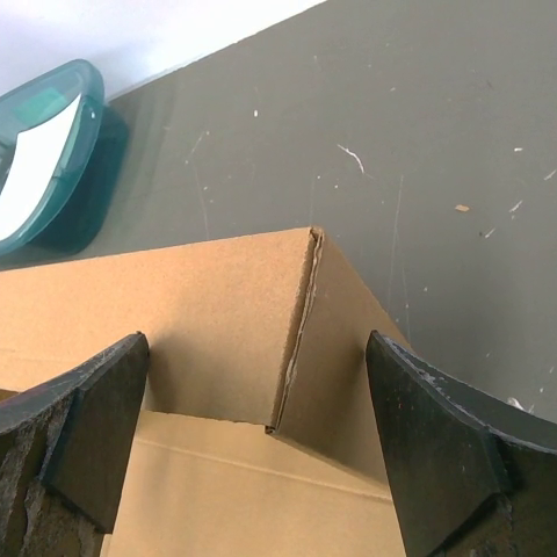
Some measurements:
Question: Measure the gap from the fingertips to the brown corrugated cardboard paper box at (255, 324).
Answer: I'd put it at 0.8 inches.

